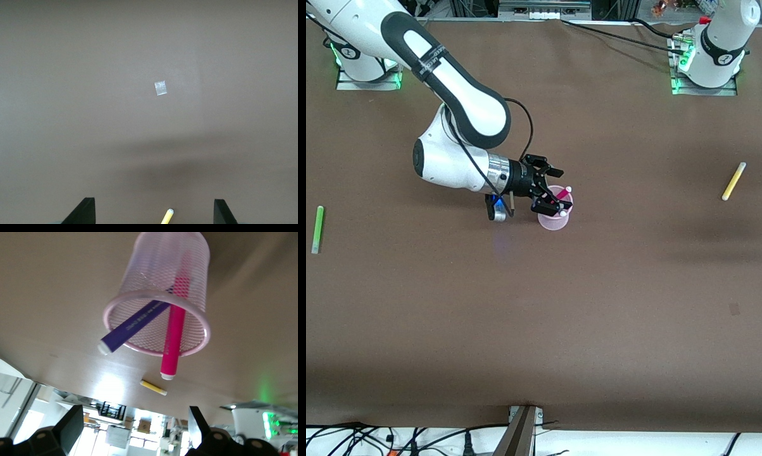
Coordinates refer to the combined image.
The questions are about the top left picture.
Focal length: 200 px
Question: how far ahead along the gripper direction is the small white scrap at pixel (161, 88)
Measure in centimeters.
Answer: 31.6cm

